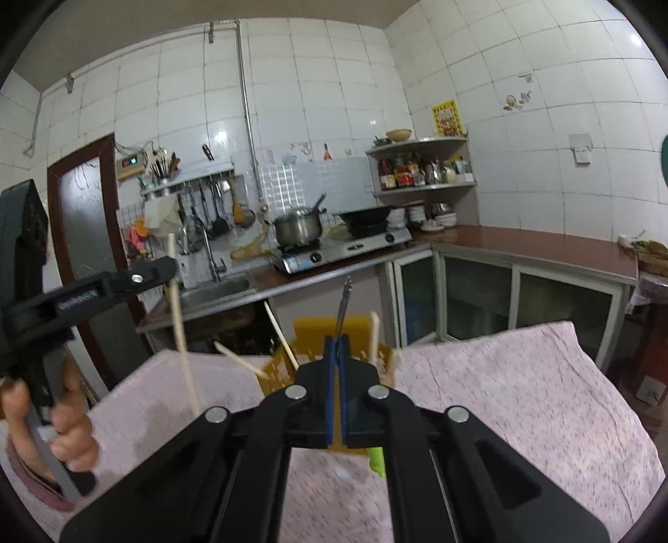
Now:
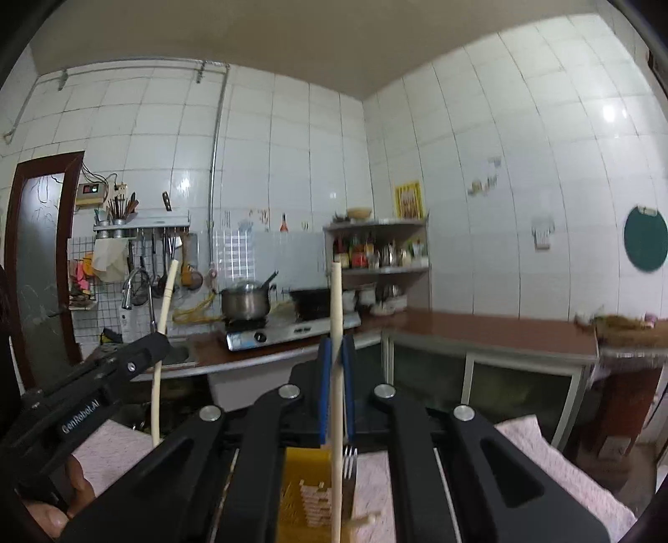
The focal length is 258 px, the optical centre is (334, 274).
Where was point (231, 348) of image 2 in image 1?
[288, 271]
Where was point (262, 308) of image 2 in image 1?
[315, 231]
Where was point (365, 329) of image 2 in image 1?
[417, 243]
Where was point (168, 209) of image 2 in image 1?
[210, 159]
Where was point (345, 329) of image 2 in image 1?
[397, 244]
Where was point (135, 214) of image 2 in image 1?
[179, 171]
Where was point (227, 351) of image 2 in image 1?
[286, 274]
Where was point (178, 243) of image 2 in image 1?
[226, 187]
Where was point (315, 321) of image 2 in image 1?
[366, 239]
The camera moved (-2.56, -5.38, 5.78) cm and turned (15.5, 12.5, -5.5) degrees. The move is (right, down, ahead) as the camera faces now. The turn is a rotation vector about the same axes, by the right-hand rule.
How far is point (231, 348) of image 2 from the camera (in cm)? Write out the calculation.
In image 1: (288, 271)
Lens distortion: too large to triangulate
Depth by eye ≈ 93.8 cm
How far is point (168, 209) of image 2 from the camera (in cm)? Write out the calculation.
In image 1: (210, 159)
Lens distortion: too large to triangulate
Depth by eye ≈ 120.4 cm
